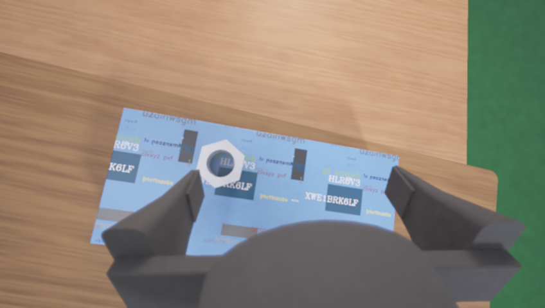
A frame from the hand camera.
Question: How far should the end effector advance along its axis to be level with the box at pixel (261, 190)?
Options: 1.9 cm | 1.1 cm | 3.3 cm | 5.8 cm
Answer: 5.8 cm

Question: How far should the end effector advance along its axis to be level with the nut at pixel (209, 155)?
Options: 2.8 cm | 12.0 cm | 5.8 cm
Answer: 5.8 cm

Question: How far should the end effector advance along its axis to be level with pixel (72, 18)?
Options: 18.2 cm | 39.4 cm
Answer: 18.2 cm

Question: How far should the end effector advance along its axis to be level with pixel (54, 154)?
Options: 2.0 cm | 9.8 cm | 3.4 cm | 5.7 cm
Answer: 9.8 cm

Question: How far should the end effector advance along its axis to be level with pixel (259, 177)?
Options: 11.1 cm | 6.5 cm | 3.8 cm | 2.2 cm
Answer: 6.5 cm

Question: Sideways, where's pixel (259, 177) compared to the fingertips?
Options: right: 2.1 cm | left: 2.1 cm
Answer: left: 2.1 cm

